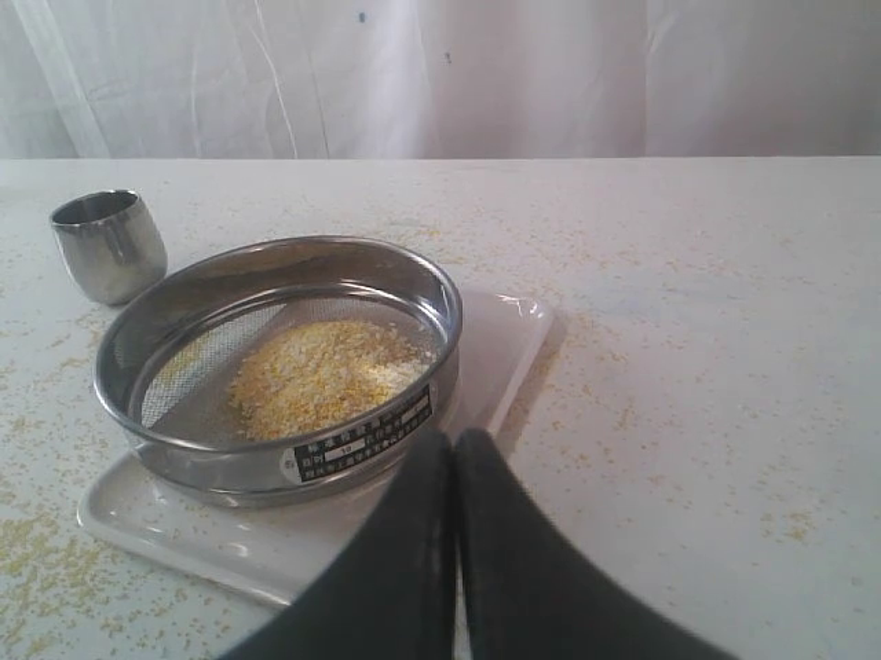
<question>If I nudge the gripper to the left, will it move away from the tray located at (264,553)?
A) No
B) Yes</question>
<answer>A)</answer>
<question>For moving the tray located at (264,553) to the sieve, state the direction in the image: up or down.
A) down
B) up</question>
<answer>B)</answer>
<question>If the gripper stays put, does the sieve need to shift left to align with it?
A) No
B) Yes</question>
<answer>A)</answer>
